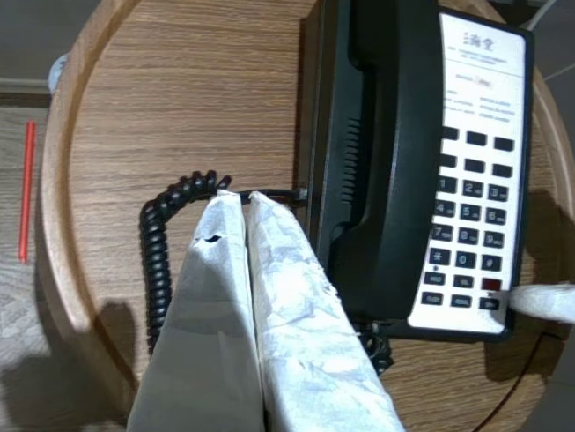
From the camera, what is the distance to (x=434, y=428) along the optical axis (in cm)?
40.7

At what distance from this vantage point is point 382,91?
0.338m

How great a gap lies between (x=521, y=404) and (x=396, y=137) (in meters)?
0.234

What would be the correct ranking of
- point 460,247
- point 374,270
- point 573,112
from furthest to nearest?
point 573,112 → point 460,247 → point 374,270

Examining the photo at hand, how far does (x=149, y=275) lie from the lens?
1.077 ft

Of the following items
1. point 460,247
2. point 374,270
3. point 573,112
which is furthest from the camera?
point 573,112

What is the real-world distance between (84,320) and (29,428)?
63.9cm

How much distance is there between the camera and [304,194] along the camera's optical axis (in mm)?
365

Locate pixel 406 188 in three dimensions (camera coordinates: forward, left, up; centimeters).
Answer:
(32.8, -6.3, 1.5)

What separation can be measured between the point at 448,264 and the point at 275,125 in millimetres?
144

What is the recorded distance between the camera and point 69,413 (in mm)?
847

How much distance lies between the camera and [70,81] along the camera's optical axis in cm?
33.2

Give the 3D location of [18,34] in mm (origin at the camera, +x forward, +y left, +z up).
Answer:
(712, 353, 240)

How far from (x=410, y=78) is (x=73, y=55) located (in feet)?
0.650

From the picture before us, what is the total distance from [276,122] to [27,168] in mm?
642

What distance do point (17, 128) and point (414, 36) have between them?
0.758 metres

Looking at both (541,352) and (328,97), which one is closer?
(328,97)

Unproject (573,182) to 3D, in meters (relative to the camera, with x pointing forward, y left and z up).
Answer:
(0.491, -0.220, 0.026)

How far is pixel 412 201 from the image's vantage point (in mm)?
330

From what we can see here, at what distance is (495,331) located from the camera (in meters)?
0.400

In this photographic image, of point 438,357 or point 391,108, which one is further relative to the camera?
point 438,357

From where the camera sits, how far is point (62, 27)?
0.711 m

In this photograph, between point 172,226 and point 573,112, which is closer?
point 172,226
